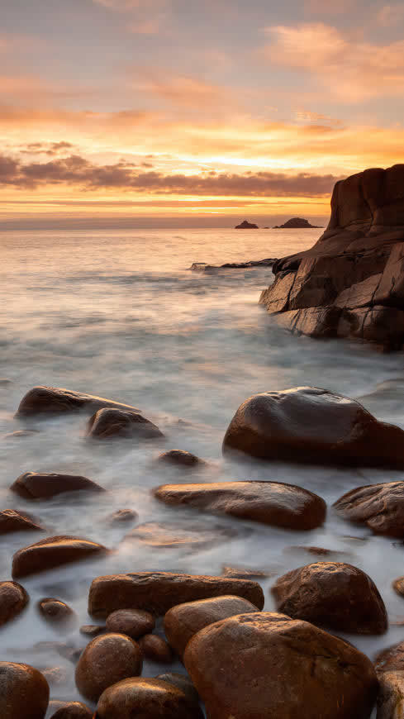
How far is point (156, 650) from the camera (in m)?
1.85
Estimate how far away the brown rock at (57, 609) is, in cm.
212.7
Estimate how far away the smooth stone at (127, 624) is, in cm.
195.5
